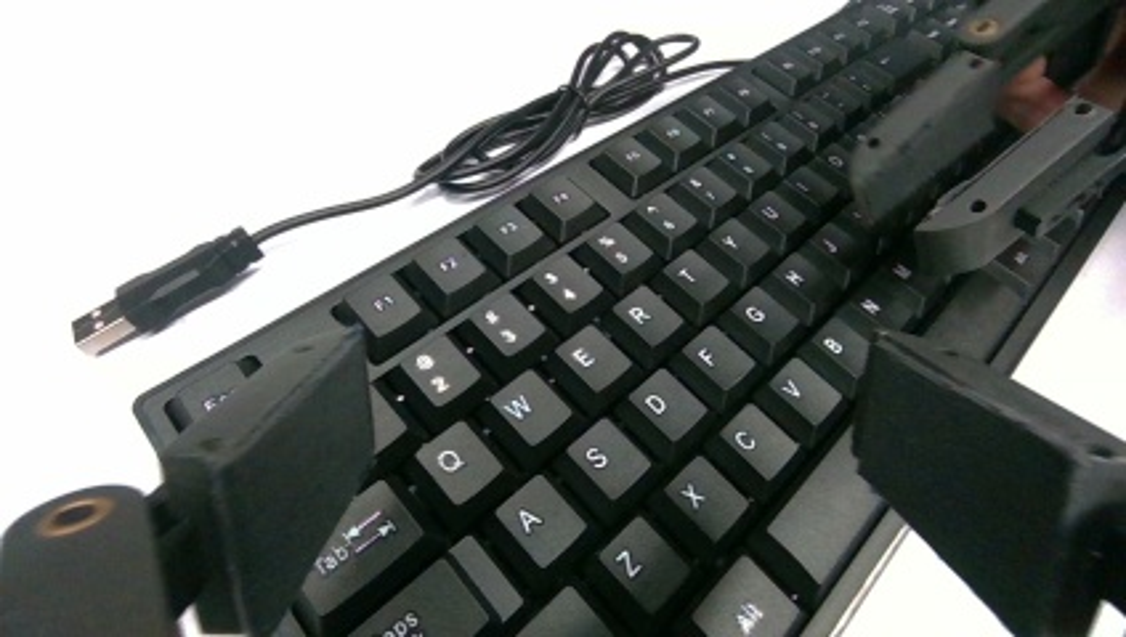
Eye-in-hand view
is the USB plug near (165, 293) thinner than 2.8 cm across Yes
